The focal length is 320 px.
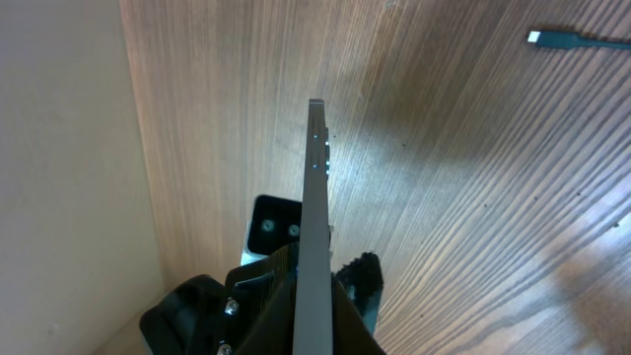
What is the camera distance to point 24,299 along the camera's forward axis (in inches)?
20.69

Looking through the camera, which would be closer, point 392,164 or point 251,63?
point 392,164

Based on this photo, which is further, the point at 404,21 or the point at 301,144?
the point at 301,144

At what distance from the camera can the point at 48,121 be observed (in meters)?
0.438

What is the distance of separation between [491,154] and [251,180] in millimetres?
322

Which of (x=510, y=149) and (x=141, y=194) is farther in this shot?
(x=141, y=194)

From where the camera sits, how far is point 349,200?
407mm

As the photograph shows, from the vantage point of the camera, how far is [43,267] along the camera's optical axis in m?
0.532

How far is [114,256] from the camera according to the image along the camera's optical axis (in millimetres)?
665

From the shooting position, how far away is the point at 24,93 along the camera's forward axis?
1.309ft

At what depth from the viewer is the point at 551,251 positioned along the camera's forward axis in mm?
311

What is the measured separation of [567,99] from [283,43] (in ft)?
0.875

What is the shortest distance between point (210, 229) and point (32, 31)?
388 mm

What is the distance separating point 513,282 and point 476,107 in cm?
20.2

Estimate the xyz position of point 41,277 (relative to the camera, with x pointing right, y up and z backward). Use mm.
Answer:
(-457, -170, -536)

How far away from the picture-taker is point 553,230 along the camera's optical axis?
0.300 meters

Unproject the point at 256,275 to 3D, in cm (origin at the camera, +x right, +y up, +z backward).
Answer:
(-2.6, -4.7, -15.2)

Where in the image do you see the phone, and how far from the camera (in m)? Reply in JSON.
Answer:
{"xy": [315, 197], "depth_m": 0.103}
